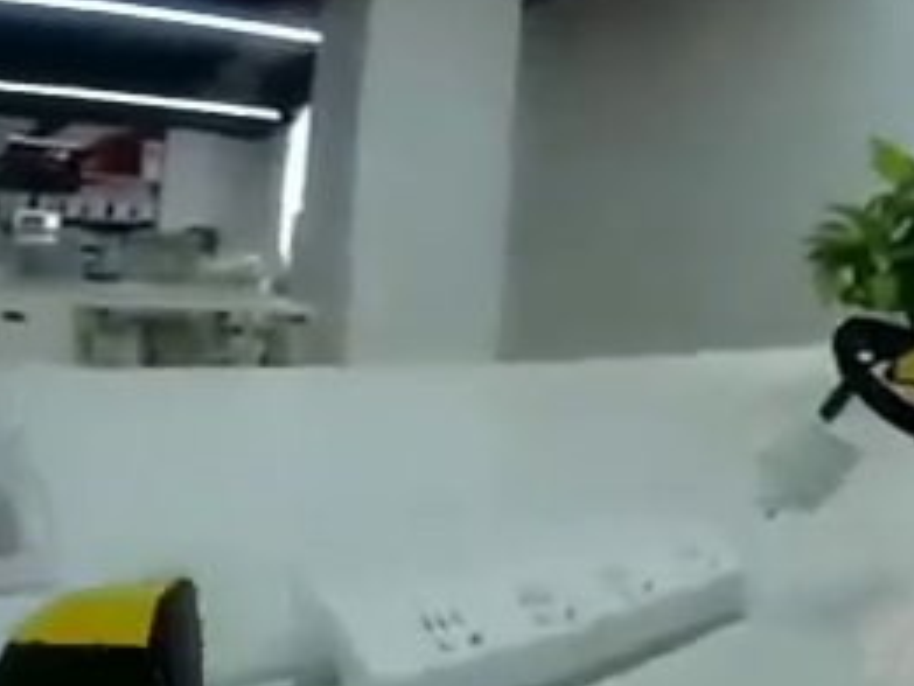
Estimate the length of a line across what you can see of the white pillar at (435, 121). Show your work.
Real span ≈ 88.3 cm
Opposite edges: (309, 113), (512, 127)
Apparent span = √((512 − 309)² + (127 − 113)²) = 203 px
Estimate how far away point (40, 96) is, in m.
4.019
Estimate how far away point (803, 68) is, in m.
2.776
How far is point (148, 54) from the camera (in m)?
4.491
